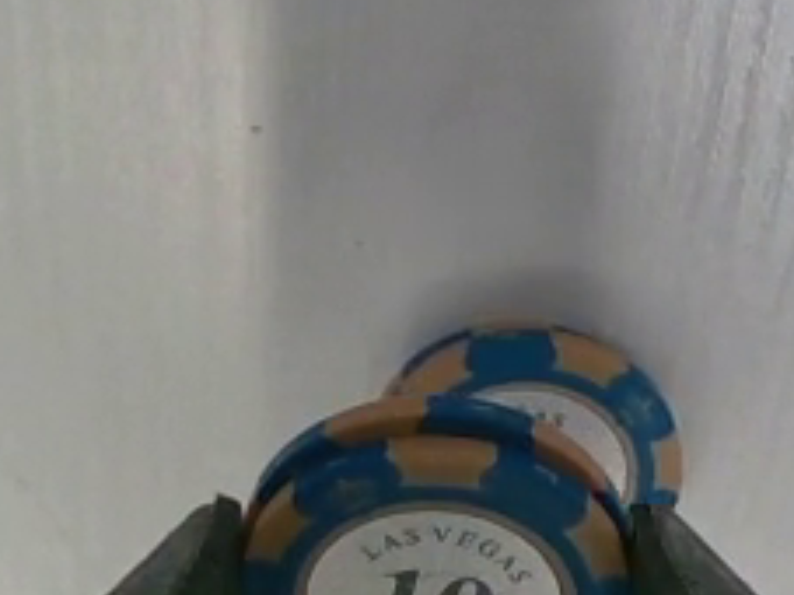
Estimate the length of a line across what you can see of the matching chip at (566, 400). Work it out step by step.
True size ≈ 3.3 cm
Opposite edges: (442, 340), (679, 454)
Size in the image = sqrt((679 - 442)^2 + (454 - 340)^2) = 263 px
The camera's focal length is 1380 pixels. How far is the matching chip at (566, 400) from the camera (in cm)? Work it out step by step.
Distance from the camera = focal length * true size / size in the image = 1380 * 3.3 / 263 = 17.3 cm
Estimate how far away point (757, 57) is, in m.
0.15
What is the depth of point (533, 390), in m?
0.17
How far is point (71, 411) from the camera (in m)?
0.18
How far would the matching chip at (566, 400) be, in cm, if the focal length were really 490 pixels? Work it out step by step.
Distance from the camera = focal length * true size / size in the image = 490 * 3.3 / 263 = 6.1 cm
